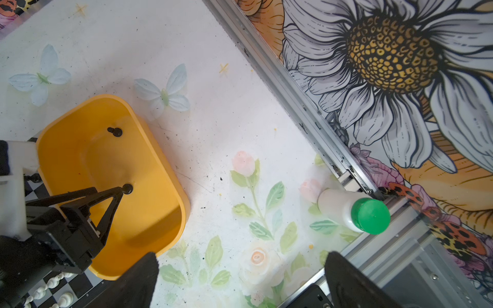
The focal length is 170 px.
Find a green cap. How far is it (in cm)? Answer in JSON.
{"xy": [370, 214], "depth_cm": 20.9}
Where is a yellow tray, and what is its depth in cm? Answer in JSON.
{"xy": [86, 158], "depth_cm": 32.2}
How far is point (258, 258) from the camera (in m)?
0.31
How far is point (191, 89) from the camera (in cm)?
33.2
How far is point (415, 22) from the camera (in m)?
0.16
